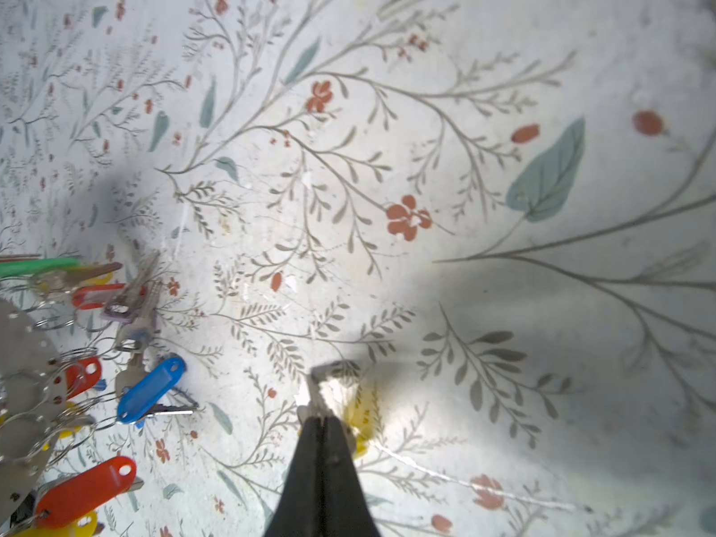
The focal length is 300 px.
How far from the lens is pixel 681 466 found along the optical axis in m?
0.10

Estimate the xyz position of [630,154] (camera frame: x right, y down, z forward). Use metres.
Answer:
(0.083, -0.033, 0.102)

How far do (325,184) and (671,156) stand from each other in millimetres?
120

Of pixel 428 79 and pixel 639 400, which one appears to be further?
pixel 428 79

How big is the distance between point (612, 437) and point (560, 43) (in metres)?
0.12

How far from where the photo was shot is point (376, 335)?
141mm

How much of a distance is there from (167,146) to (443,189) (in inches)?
8.05

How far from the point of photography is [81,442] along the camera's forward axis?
11.28 inches

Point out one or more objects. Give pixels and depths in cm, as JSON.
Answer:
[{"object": "yellow tag", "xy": [362, 409], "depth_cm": 14.5}]

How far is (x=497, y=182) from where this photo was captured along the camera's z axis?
0.386 ft

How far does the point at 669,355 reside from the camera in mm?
101

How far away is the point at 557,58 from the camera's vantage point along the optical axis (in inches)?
4.28

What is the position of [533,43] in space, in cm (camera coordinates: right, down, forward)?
(6.1, -7.4, 11.1)

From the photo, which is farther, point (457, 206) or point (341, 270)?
point (341, 270)

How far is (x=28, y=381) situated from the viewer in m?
0.15

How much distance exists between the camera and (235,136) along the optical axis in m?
0.18

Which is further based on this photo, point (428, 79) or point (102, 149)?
point (102, 149)

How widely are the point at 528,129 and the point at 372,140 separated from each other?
2.37 inches
